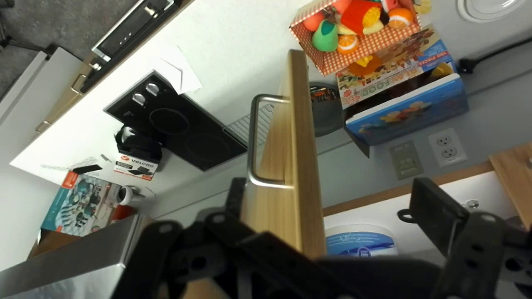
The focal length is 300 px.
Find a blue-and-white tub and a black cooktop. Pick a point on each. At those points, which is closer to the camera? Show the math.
Blue-and-white tub: at (359, 241), depth: about 57.2 cm
Black cooktop: at (178, 120), depth: about 114.1 cm
Depths: 57.2 < 114.1
Closer: blue-and-white tub
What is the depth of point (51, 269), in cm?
57.1
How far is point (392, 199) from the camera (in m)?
0.513
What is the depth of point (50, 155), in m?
1.361
